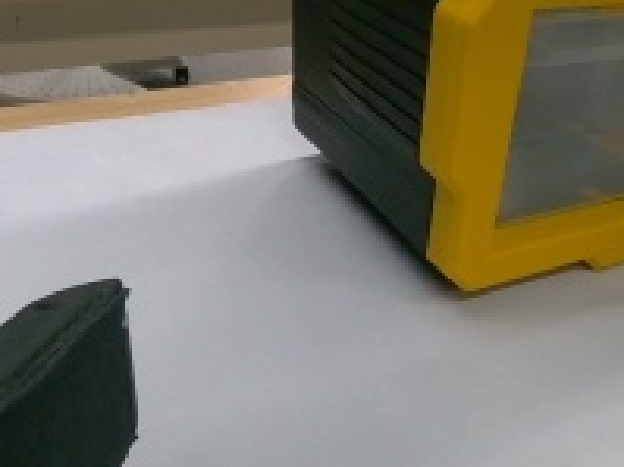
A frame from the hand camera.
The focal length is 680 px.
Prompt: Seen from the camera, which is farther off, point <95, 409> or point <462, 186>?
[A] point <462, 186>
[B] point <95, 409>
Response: A

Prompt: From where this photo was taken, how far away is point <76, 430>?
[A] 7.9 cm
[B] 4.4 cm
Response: A

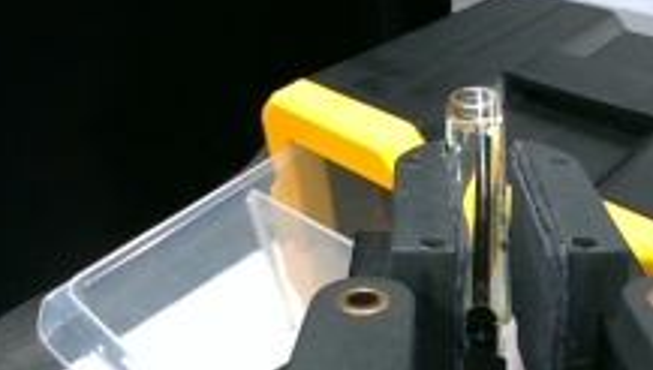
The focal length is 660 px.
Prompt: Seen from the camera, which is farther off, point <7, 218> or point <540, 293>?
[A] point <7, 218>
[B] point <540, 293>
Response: A

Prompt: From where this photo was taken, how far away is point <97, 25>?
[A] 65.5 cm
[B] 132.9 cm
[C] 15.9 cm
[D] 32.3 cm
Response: B

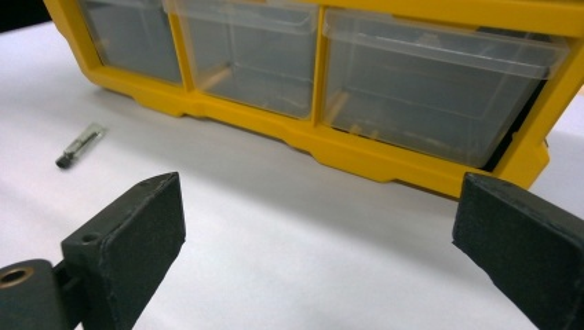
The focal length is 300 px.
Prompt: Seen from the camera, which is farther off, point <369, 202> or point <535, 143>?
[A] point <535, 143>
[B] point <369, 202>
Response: B

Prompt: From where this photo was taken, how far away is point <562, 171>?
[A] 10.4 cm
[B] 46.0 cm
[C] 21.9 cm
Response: C

